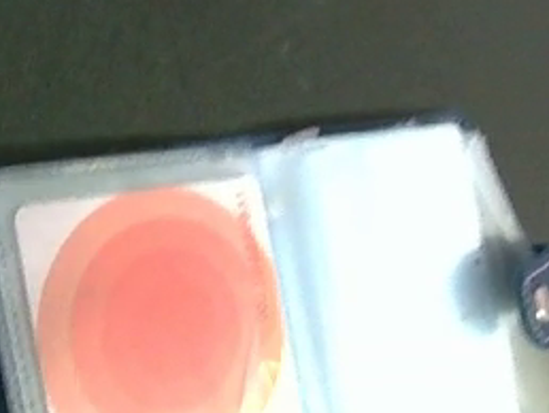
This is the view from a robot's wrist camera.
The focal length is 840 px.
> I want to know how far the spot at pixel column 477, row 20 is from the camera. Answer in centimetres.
25.3
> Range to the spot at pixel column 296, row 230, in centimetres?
18.2
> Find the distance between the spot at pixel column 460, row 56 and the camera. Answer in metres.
0.245
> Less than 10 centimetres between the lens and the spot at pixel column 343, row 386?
no
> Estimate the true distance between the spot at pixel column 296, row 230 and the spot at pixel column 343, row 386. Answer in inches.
1.4
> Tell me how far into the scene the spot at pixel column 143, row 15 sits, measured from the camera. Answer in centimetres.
17.5
